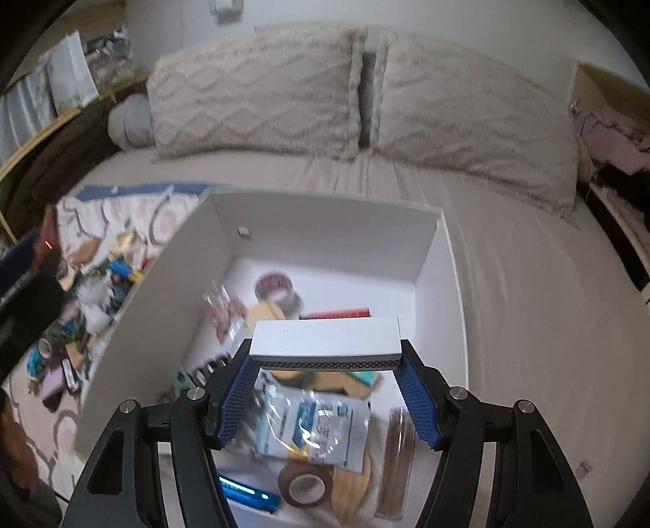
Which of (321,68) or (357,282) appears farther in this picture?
(321,68)

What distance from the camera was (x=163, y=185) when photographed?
0.450m

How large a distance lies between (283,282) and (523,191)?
662mm

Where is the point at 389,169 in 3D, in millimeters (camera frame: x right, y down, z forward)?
(147, -259, 537)

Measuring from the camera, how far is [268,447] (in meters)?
0.172

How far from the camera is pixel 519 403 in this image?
0.060 meters

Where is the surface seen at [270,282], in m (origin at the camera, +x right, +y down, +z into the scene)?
(-0.065, 0.002, 0.283)

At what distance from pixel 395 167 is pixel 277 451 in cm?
59.4

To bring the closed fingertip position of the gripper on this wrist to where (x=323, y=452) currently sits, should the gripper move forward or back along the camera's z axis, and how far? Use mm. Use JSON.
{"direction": "forward", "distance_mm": 38}

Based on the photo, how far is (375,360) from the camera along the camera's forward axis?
96 millimetres

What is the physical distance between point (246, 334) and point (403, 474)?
20.7 cm

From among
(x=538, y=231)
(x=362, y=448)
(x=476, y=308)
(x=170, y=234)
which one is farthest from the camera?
(x=538, y=231)

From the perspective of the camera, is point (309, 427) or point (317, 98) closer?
point (309, 427)

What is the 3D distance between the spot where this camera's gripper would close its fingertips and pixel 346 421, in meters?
0.099

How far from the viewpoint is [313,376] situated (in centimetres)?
23.3

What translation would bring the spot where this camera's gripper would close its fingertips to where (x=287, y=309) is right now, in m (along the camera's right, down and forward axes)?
(-0.046, -0.004, 0.150)

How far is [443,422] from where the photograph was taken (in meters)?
0.063

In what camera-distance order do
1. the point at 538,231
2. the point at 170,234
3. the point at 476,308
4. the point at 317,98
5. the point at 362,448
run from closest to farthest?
the point at 362,448, the point at 476,308, the point at 170,234, the point at 538,231, the point at 317,98

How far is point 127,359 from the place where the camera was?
15.7 cm

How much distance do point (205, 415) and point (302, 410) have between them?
14.6 centimetres

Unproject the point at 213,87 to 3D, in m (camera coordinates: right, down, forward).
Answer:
(-0.304, -0.515, 0.475)

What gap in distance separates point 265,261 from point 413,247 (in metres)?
0.194

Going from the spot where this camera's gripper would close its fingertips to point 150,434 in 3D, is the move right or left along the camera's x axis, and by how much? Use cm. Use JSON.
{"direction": "left", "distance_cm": 5.9}

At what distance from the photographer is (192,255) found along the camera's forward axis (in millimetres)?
245

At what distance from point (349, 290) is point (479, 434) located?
258mm

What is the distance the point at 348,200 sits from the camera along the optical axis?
24.1cm
